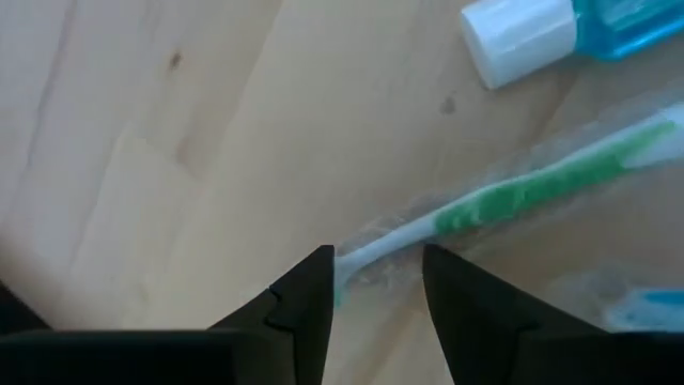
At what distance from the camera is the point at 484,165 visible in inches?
4.10

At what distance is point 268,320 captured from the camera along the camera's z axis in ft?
0.201

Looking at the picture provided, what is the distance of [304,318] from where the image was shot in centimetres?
6.5

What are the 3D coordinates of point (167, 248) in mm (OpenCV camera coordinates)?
(-73, 22, 142)

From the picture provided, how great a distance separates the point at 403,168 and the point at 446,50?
0.123 feet

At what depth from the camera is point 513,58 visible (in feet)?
0.279

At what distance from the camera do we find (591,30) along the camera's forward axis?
0.081 m

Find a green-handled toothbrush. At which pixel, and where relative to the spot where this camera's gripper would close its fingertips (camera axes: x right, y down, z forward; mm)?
[513, 191], offset (37, -20, -14)

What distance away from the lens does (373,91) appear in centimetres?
11.1

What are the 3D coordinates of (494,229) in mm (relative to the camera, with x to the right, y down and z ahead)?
(46, 10, 105)

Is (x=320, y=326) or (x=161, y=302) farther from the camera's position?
(x=161, y=302)

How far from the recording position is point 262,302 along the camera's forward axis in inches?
2.70

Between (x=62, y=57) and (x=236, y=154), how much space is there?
0.094 m

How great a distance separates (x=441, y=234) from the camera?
109 mm

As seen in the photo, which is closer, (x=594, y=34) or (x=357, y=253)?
(x=594, y=34)

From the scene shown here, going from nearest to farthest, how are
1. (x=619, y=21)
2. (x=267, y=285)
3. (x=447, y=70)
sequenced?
(x=619, y=21)
(x=447, y=70)
(x=267, y=285)

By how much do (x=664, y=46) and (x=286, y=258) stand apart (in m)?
0.126

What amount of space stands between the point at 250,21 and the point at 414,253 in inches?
3.83
